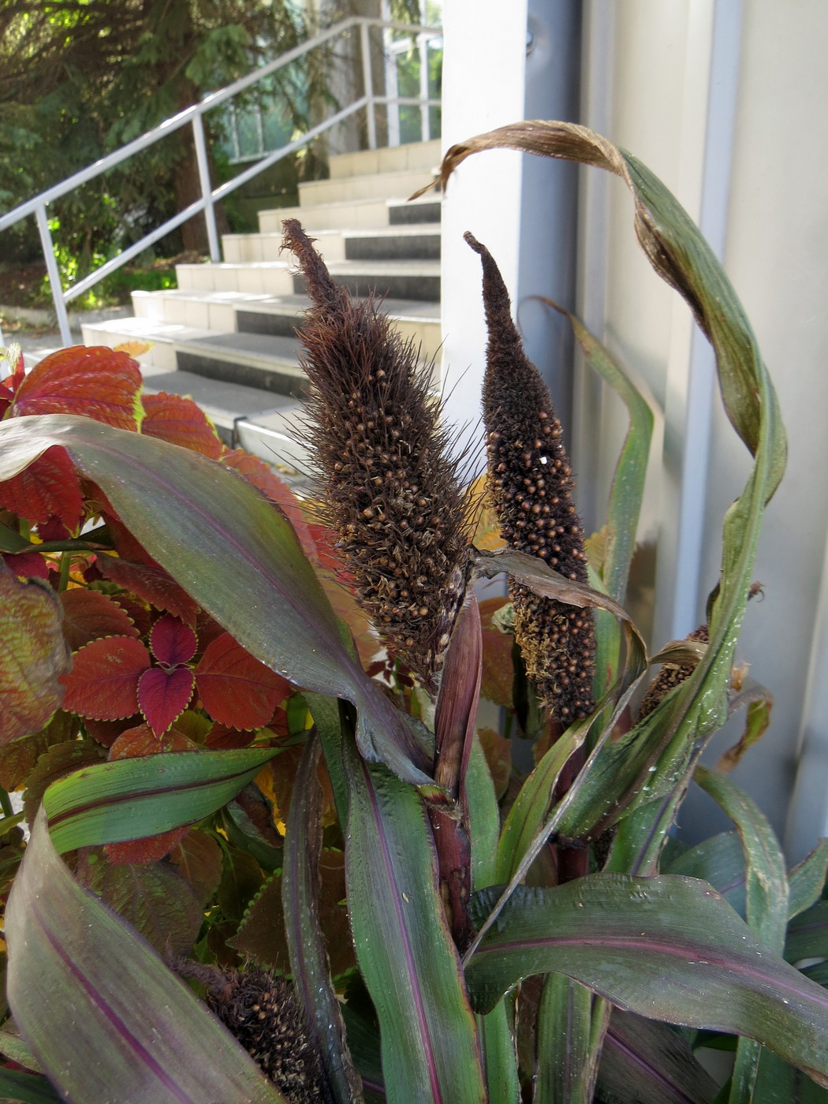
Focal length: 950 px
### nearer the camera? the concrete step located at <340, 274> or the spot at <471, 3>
spot at <471, 3>

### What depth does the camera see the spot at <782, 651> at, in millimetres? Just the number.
1117

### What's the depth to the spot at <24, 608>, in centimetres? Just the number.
73.6

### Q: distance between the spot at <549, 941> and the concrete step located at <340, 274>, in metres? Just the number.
4.018

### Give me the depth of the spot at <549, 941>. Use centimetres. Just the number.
75.1

